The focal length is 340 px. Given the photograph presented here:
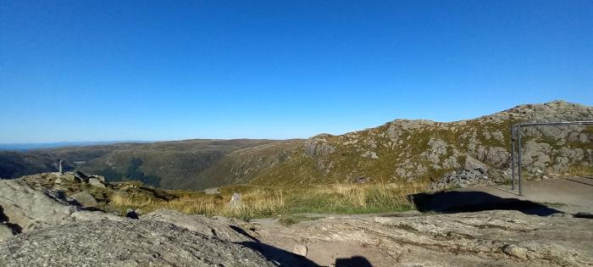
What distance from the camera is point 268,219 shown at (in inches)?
571

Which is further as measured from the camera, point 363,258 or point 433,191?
point 433,191

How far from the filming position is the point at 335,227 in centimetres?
1130

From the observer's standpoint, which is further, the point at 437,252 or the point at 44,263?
the point at 437,252

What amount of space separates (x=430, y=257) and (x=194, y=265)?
6.42 meters

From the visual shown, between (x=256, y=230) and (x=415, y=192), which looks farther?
(x=415, y=192)

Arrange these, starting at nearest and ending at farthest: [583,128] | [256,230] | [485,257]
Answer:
[485,257] → [256,230] → [583,128]

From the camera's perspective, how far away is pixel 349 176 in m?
77.8

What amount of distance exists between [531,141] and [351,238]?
66.3 meters

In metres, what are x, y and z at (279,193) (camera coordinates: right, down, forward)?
(-1.22, 4.45, 25.25)

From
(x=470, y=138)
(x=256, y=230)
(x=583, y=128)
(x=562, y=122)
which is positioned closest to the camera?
(x=256, y=230)

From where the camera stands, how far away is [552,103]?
68000 mm

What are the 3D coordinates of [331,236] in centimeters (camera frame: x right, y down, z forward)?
(112, 327, 1091)

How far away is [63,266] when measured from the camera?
4676mm

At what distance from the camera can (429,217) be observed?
38.9 ft

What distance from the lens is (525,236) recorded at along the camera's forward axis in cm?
970

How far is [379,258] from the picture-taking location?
9461 millimetres

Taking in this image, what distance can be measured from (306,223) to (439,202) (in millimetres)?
9748

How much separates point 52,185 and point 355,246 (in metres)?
22.3

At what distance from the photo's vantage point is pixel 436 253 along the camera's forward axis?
9.39 m

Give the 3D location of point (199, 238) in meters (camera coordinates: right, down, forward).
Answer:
(-1.92, 2.07, 6.75)

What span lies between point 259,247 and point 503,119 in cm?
7821

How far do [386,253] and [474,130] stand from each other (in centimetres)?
7320
